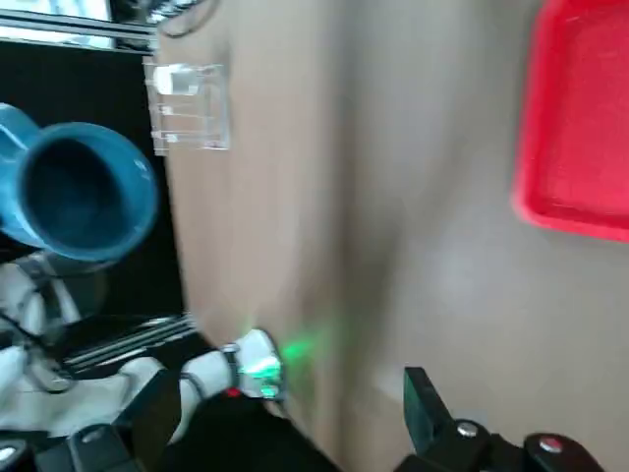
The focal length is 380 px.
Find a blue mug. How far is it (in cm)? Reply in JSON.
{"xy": [80, 187], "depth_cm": 27.2}
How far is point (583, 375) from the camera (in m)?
0.49
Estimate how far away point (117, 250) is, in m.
0.24
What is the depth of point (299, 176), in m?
0.84
